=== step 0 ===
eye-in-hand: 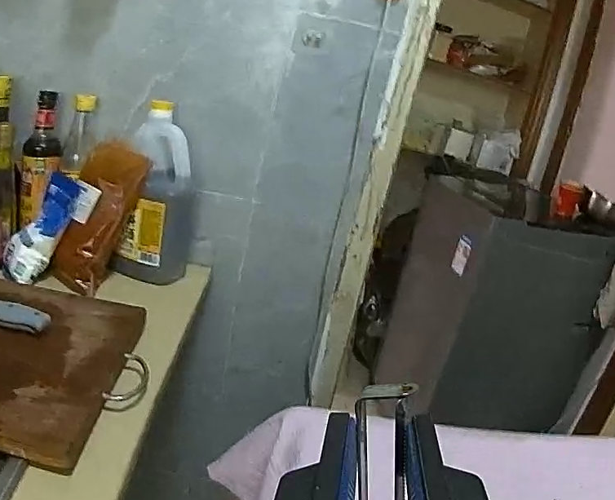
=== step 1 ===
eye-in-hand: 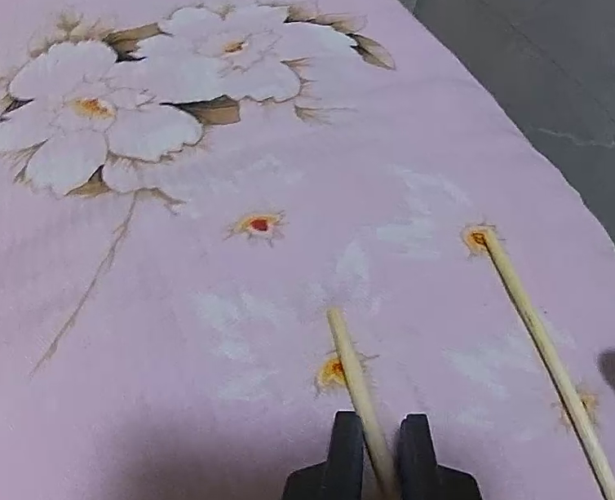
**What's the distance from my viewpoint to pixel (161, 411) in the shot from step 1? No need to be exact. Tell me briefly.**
Depth: 0.1 meters.

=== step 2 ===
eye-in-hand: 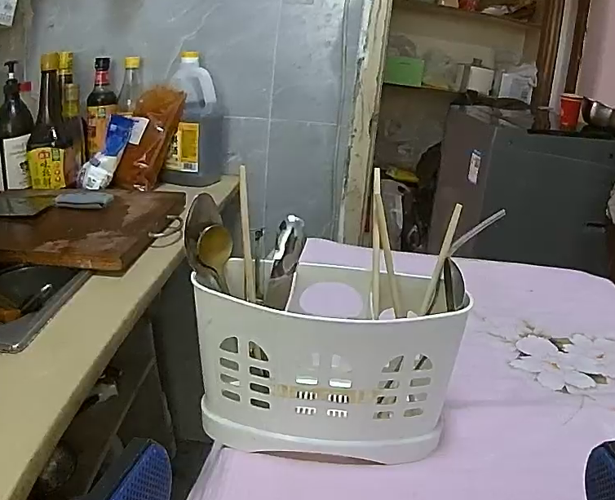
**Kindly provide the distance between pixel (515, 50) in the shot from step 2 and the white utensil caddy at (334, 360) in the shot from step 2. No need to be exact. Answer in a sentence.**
It comes to 2.2 meters.

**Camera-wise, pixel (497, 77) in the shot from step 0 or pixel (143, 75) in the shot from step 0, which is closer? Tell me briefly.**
Pixel (143, 75) in the shot from step 0.

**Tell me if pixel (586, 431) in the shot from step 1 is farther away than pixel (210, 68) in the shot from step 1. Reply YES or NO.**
NO

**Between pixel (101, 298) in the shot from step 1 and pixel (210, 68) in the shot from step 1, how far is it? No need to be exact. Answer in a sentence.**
It's about 0.1 meters.

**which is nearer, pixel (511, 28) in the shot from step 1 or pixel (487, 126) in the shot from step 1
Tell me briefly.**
Pixel (487, 126) in the shot from step 1, it seems.

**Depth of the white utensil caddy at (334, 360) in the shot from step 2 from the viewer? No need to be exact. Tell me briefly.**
Approximately 0.3 meters.

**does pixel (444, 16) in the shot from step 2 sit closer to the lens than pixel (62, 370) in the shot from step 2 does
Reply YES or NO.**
NO

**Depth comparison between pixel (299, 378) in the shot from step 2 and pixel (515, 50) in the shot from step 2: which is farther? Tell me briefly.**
Pixel (515, 50) in the shot from step 2.

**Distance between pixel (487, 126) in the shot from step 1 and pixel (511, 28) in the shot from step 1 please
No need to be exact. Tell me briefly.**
About 0.6 meters, straight-line.

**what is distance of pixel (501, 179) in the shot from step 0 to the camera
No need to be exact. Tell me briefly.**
Close to 1.9 meters.

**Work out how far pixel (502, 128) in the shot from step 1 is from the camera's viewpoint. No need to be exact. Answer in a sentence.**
It's about 0.2 meters away.

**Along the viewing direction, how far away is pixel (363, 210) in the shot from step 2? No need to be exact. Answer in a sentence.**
That's 1.0 meters.

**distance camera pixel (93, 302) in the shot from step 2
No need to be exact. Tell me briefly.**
Estimated at 0.5 meters.

